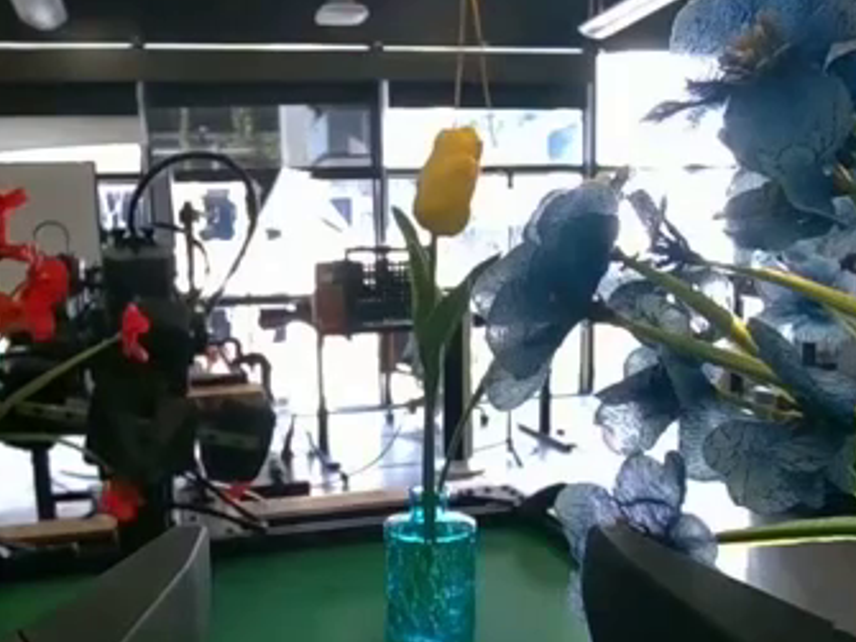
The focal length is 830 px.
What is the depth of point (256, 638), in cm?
59.1
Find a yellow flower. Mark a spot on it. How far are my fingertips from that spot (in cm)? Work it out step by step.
Where the fingertips would meet: pixel (417, 567), depth ≈ 10.9 cm
Yellow flower: pixel (448, 180), depth ≈ 44.7 cm
Ahead = object depth − fingertip depth = 44.7 − 10.9 = 33.8 cm
Right of the fingertips ≈ 4.9 cm
Down from the fingertips ≈ -15.1 cm
Straight-line distance = √(ahead² + right² + down²) = √(33.8² + 4.9² + (-15.1)²) = 37.3 cm
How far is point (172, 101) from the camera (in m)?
4.535
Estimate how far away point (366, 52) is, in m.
4.545
